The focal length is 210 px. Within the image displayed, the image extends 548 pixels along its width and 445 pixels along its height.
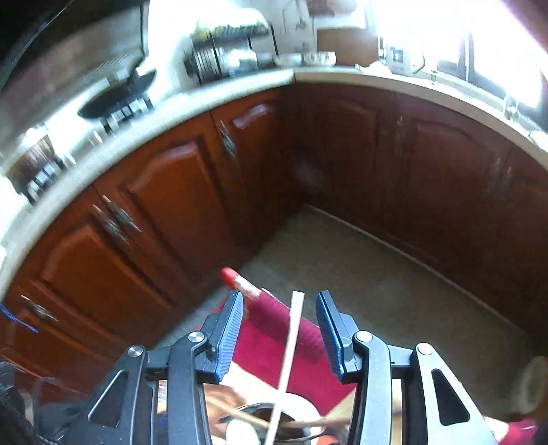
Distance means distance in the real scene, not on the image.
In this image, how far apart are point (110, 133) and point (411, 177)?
3.396 ft

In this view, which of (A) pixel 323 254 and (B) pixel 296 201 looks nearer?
(A) pixel 323 254

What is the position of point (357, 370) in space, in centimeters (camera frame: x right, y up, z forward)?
(2.9, -4.5, 6.1)

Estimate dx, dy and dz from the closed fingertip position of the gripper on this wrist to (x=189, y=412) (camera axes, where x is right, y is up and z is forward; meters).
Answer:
(-0.025, -0.010, -0.089)

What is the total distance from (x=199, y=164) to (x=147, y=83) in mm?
370

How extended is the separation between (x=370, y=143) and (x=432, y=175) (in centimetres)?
25.3

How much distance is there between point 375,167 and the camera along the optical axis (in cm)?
71.4

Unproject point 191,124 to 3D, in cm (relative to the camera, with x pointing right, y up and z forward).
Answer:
(-24.2, 34.0, 50.2)

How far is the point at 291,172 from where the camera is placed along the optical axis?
3.189 ft

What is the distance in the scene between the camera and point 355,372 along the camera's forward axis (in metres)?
0.061

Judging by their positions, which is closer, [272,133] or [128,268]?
[128,268]

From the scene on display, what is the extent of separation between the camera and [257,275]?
38.87 inches

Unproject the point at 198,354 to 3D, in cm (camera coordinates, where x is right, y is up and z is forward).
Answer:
(-2.9, -4.2, 6.9)

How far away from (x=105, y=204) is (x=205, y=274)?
1.673 feet

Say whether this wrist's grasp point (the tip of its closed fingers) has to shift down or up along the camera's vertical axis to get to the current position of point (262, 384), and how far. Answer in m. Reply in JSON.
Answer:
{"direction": "down", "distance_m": 0.178}

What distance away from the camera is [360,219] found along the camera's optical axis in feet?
3.181

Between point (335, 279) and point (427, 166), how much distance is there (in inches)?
24.21

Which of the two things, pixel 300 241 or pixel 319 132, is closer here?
pixel 319 132

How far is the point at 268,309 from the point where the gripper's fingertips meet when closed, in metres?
0.183

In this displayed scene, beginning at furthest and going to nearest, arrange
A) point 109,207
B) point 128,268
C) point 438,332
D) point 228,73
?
point 228,73 > point 438,332 > point 128,268 > point 109,207

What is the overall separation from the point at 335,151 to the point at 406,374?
2.868 ft

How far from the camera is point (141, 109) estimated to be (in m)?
0.546

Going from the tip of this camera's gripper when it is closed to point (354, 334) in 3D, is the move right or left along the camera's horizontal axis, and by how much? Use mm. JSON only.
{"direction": "right", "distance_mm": 30}

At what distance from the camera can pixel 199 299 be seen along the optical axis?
0.888m

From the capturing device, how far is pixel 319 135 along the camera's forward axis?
2.593ft

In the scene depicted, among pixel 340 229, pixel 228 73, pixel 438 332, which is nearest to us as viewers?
pixel 438 332

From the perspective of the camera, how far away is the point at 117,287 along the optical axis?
1.783 ft
